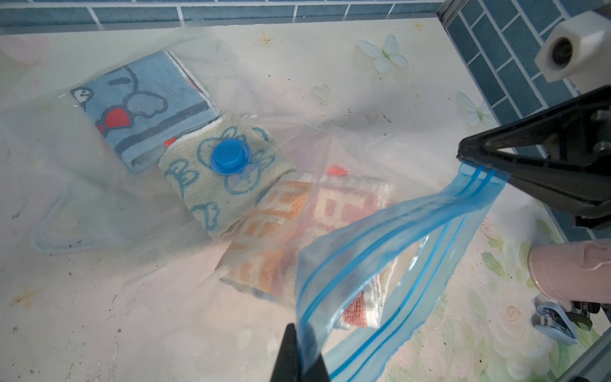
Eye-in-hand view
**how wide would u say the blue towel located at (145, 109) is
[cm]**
14.5 cm

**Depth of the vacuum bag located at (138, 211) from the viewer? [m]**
0.265 m

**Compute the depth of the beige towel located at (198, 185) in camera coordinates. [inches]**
11.0 in

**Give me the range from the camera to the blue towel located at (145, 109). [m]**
0.297 m

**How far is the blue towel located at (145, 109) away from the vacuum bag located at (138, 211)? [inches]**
5.4 in

